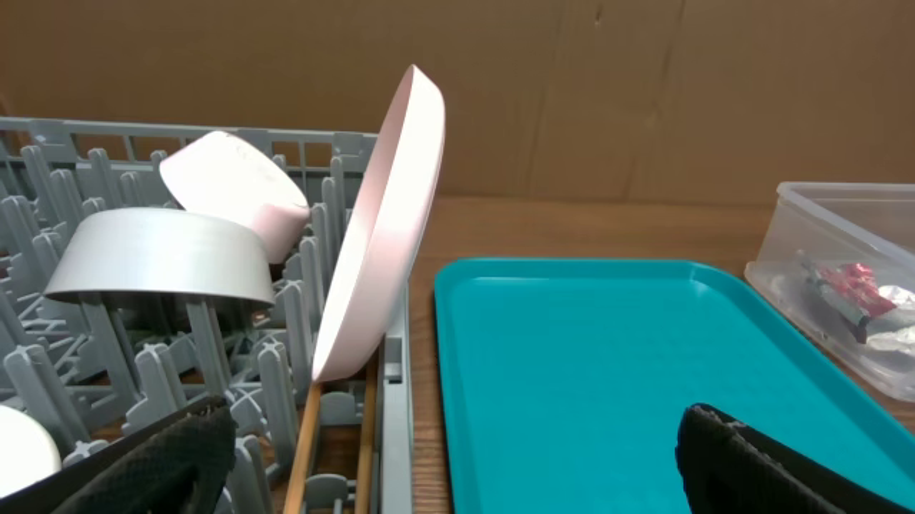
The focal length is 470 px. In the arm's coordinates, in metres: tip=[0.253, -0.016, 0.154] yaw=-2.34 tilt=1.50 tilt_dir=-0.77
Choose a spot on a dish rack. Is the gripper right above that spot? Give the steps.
Dish rack: at (67, 343)
Where the gripper would land: below the image
Gap right in the image ≈ -0.250 m
Gap up in the image ≈ 0.173 m
Image right, in the arm's axes = (cos(yaw), sin(yaw)) = (cos(-2.34), sin(-2.34)) = (-0.696, -0.718)
Image up, in the arm's axes = (-sin(yaw), cos(yaw)) = (0.718, -0.696)
Move = gap right × image right + gap up × image up = -0.250 × (-0.696, -0.718) + 0.173 × (0.718, -0.696) = (0.298, 0.059) m
New position = tip + move = (0.253, -0.016) + (0.298, 0.059) = (0.551, 0.043) m
Length of the move = √(0.298² + 0.059²) = 0.304 m
Lined up (within 0.02 m)? 0.304 ≥ 0.02, so no
